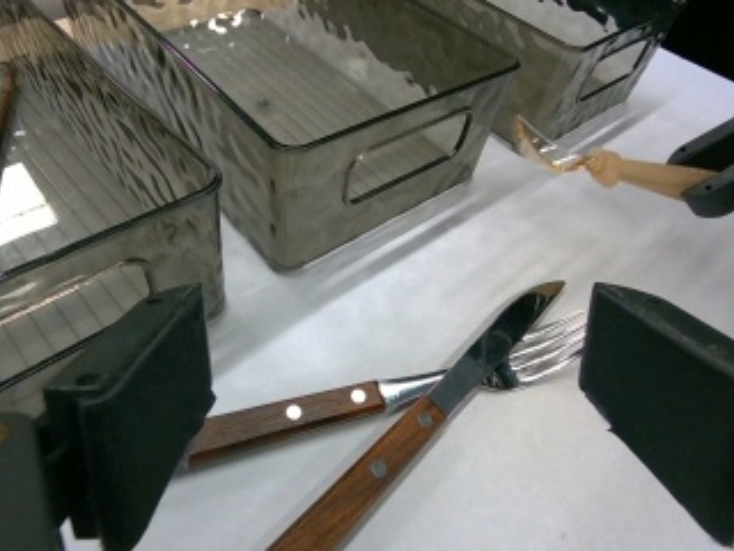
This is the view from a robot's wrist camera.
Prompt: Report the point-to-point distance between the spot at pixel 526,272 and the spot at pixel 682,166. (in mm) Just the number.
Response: 91

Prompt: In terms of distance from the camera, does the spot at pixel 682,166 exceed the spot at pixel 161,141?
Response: Yes

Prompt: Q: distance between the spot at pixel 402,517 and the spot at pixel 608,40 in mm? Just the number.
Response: 289

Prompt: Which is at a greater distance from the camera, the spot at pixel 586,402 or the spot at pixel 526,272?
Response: spot at pixel 526,272

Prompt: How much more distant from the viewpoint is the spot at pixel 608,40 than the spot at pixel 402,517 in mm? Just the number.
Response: 117

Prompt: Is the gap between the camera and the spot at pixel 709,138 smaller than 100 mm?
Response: No

